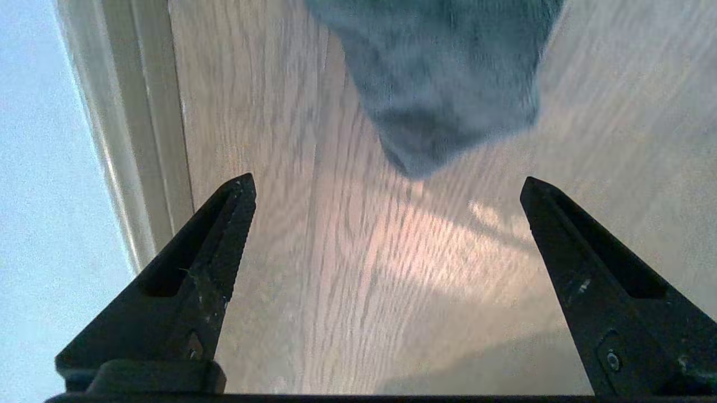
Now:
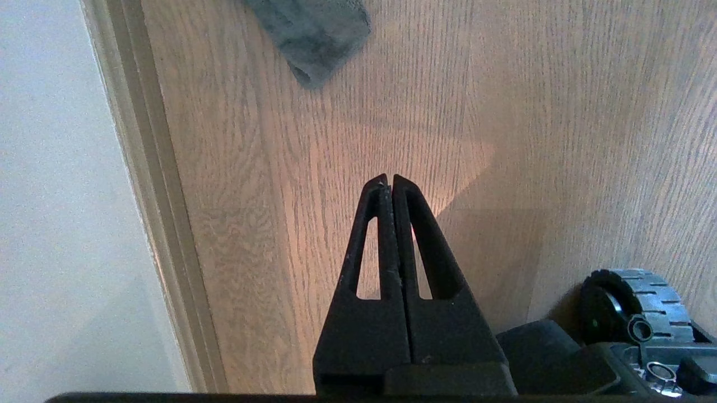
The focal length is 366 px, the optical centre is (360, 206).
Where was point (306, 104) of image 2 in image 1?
[386, 181]
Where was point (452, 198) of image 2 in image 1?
[540, 332]
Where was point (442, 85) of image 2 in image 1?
[598, 214]
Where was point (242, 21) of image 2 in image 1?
[321, 44]
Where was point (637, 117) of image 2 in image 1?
out of view
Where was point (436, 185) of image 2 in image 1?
[527, 314]
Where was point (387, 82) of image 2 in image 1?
[517, 187]
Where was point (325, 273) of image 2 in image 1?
[351, 348]
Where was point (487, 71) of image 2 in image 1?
[678, 216]
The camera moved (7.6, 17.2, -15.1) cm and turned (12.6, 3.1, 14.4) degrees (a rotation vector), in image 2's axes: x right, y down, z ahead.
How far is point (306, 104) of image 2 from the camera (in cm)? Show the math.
Same point in image 1: (386, 181)
Lens distortion: small
Without the rotation = (386, 181) rotated by (-12.6, -3.1, -14.4) degrees = (369, 258)
Parallax in y = 258 - 104 = 154 px
Pixels from centre = 258 - 206 = 52 px
Depth = (focal length × move down - pixels from centre × move ahead) / parallax = (366 × 17.2 - 52 × (-15.1)) / 154 = (6295.2 - (-785.2)) / 154 = 7080.4 / 154 = 46.0 cm
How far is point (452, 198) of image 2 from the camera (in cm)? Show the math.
Same point in image 1: (540, 332)
Lens distortion: small
Without the rotation = (540, 332) rotated by (-12.6, -3.1, -14.4) degrees = (569, 373)
Parallax in y = 373 - 198 = 175 px
Pixels from centre = 373 - 206 = 167 px
Depth = (focal length × move down - pixels from centre × move ahead) / parallax = (366 × 17.2 - 167 × (-15.1)) / 175 = (6295.2 - (-2521.7)) / 175 = 8816.9 / 175 = 50.4 cm
